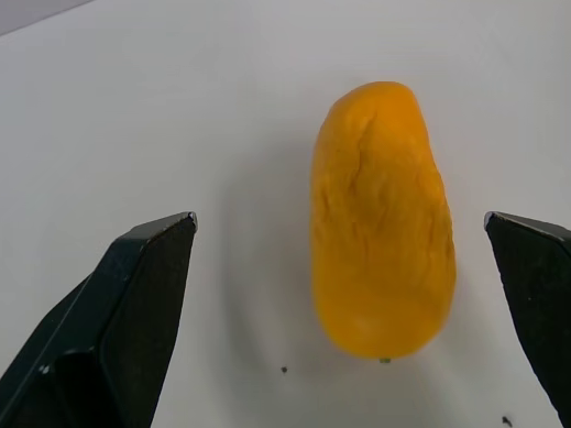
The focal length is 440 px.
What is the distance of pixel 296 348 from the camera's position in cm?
16.5

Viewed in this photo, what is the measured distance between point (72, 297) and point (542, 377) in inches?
3.32

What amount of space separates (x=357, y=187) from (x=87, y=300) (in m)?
0.09

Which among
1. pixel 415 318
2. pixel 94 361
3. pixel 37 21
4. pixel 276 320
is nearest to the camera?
pixel 94 361

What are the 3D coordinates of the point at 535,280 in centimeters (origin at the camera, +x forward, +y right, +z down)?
(8.2, 4.9, 1.3)

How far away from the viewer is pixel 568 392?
7.3 centimetres

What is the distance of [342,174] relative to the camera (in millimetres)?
144

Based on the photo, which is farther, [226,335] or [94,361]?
[226,335]

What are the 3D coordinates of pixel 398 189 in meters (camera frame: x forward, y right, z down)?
(0.136, 0.036, -0.008)

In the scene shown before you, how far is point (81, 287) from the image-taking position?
0.228 ft

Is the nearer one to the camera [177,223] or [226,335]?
[177,223]

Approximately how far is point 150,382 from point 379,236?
0.08 metres

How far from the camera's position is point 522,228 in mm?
87

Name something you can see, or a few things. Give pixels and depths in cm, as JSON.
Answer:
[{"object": "mango", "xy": [382, 262], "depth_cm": 13.2}]

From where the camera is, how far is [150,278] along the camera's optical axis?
0.248 feet

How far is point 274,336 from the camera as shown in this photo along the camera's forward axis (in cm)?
16.9

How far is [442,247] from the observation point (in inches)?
5.31
